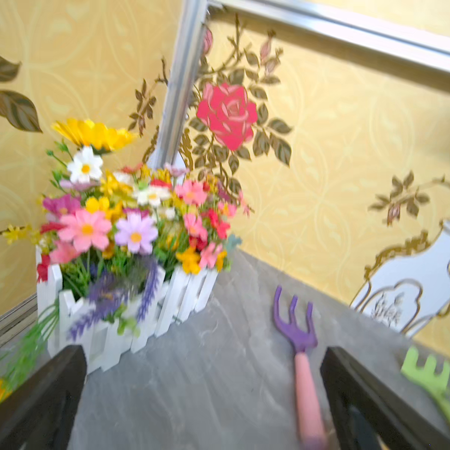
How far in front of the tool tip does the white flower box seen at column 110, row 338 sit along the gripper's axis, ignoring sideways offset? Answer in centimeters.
Around 10.9cm

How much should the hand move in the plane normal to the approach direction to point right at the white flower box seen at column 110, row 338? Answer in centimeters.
8.7cm to the left and 12.4cm down

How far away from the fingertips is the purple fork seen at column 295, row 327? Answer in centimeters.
Around 35.7cm

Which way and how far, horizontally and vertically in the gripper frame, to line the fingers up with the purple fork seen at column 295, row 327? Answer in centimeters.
15.4cm to the right and 23.6cm down

